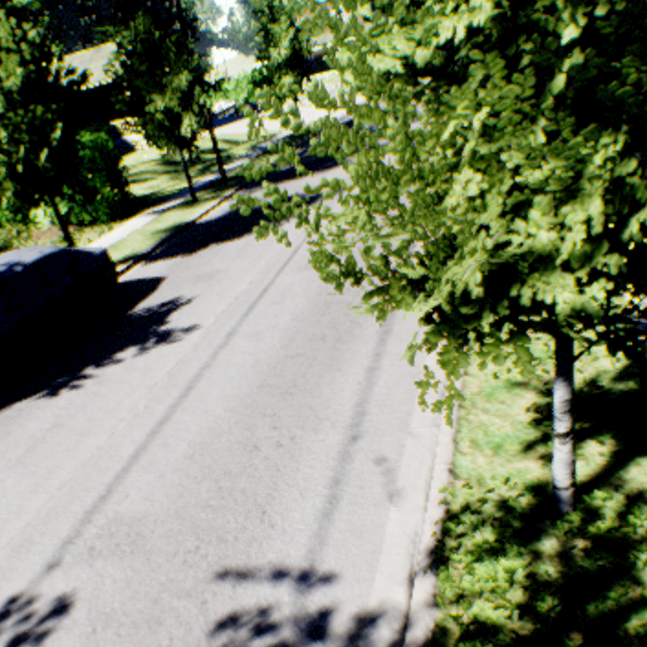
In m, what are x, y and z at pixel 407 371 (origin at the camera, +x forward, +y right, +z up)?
(7.70, 1.08, -0.66)

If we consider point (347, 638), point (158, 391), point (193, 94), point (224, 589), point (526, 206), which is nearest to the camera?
point (526, 206)

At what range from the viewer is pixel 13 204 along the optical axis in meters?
14.0

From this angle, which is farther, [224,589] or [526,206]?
[224,589]

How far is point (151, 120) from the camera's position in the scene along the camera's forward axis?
66.7 ft

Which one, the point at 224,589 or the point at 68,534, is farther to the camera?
the point at 68,534

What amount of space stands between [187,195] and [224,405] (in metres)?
17.6

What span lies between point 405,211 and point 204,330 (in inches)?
311

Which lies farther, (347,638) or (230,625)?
(230,625)

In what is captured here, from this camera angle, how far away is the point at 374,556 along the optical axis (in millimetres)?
4833

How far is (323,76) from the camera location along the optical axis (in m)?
75.2

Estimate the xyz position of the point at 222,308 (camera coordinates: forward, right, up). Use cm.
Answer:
(1132, -196, 22)

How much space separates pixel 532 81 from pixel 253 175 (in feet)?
5.22

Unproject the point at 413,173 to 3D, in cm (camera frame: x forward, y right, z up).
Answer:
(332, 46, 77)

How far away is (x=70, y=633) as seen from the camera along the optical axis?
181 inches

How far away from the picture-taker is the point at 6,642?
182 inches

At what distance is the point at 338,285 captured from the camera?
13.6 feet

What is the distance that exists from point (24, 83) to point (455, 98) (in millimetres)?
13685

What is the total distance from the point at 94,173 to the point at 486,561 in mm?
22033

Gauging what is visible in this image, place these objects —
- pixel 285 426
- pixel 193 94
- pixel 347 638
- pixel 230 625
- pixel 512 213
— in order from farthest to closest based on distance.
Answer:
pixel 193 94
pixel 285 426
pixel 230 625
pixel 347 638
pixel 512 213

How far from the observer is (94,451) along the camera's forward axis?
24.1 feet

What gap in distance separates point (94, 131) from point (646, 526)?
22778 mm

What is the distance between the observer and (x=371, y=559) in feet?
15.7
